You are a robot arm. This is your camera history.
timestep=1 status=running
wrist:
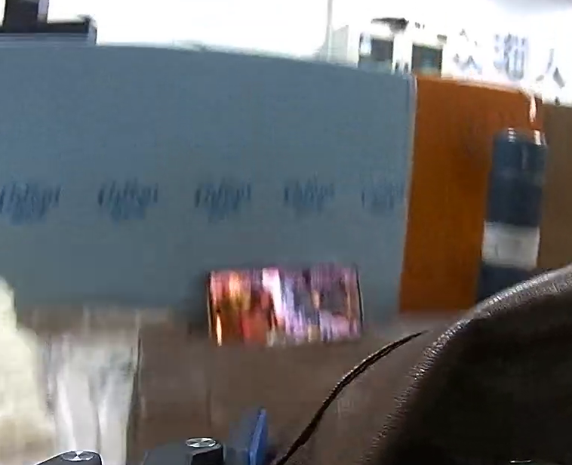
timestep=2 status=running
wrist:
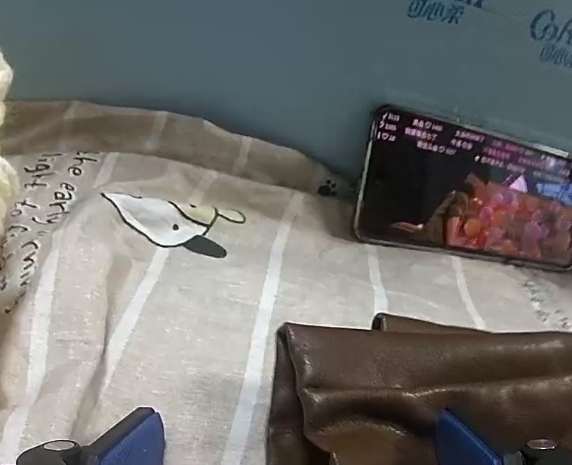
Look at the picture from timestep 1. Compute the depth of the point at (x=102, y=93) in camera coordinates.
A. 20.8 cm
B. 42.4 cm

B.

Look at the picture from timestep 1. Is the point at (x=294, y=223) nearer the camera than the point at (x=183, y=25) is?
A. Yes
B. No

A.

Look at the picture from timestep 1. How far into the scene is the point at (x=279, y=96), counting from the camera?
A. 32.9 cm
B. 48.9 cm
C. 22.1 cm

B.

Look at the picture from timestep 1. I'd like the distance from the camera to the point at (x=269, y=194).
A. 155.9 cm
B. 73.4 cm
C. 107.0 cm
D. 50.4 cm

D.

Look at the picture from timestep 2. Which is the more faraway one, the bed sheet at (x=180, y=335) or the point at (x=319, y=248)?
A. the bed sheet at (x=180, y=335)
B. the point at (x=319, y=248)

B.

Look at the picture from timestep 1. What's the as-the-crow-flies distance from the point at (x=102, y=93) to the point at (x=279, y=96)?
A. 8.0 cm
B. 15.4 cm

B.

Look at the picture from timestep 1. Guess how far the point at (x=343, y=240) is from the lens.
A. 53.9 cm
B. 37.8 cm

A.

